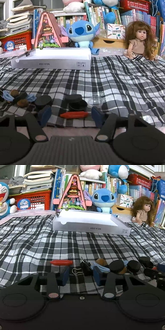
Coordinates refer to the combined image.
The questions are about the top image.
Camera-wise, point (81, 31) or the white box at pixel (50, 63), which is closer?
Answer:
the white box at pixel (50, 63)
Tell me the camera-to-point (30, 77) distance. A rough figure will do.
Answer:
11 inches
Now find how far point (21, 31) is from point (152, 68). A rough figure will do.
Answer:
30 inches
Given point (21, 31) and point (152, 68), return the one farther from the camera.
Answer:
point (21, 31)
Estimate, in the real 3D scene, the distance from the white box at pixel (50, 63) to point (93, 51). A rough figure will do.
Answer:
11 inches
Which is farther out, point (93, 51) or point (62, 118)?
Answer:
point (93, 51)
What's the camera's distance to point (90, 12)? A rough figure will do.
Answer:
23 inches
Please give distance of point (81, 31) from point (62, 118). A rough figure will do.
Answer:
18 inches
